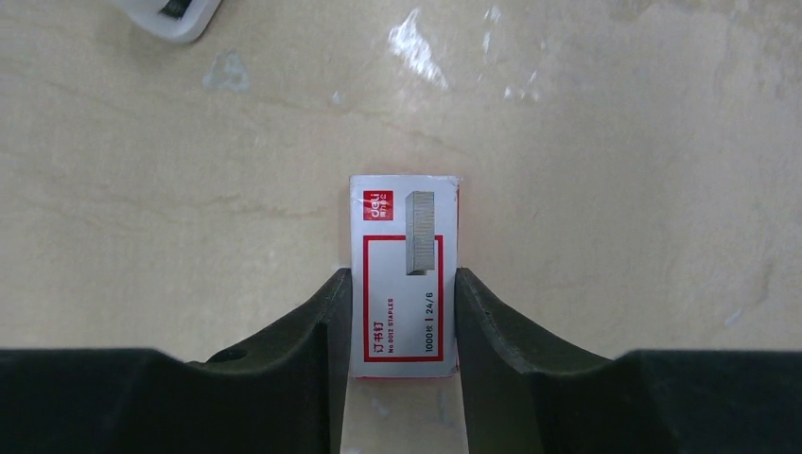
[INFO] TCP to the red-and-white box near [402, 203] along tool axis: 1.3 centimeters.
